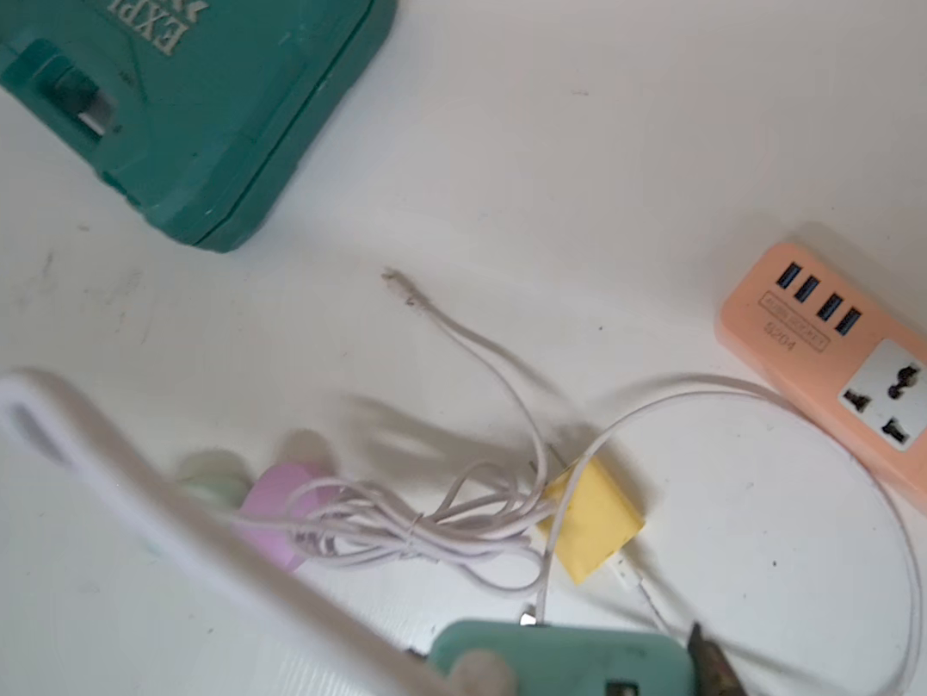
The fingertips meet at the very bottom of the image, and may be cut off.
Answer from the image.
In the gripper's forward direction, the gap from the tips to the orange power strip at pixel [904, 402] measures 0.151 m.
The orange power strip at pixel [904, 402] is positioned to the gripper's right.
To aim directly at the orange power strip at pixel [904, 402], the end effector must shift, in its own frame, down.
